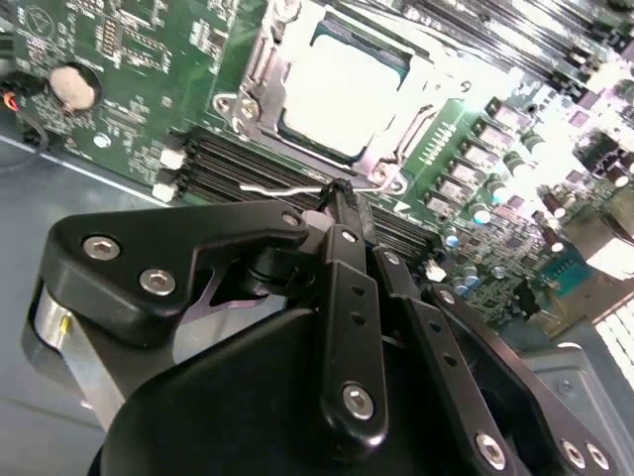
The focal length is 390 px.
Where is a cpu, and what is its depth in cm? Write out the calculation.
Pixel: (342, 93)
Edges: (289, 72), (387, 124)
Size in pixels = sqrt((387 - 289)^2 + (124 - 72)^2) = 111 px
Actual size: about 4.9 cm
Distance from the camera = focal length * actual size / size in pixels = 390 * 4.9 / 111 = 17.2 cm
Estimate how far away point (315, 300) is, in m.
0.097
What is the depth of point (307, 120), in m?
0.179
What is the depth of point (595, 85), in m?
0.151
